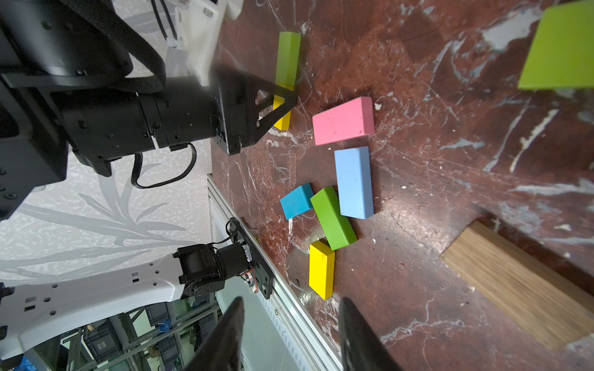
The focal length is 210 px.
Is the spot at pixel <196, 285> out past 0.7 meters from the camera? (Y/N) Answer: N.
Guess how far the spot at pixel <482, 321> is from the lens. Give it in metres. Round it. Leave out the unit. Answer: 0.14
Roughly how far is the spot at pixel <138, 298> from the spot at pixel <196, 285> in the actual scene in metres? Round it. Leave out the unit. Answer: 0.09
